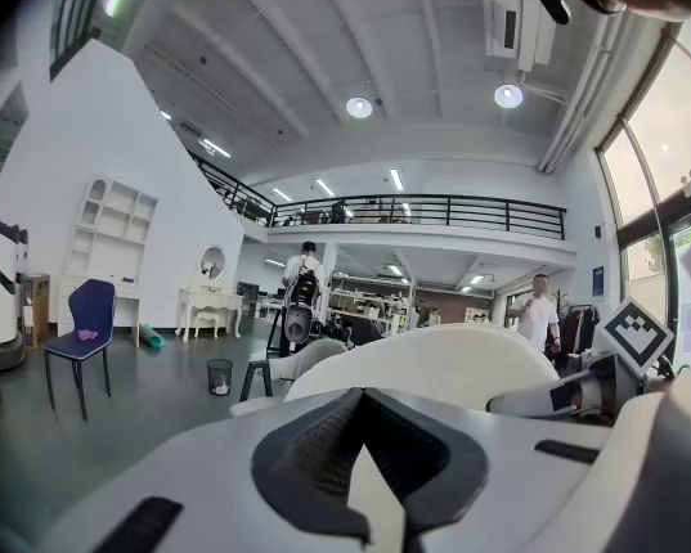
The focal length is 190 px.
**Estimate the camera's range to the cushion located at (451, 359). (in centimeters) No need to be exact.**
18 centimeters.

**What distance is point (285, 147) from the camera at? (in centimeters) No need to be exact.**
624 centimeters.

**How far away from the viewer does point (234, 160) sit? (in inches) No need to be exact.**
268 inches.

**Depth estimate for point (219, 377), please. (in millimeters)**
1382 millimeters.

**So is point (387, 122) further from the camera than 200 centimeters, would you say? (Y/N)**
Y.

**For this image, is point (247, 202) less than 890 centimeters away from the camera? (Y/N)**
Y.

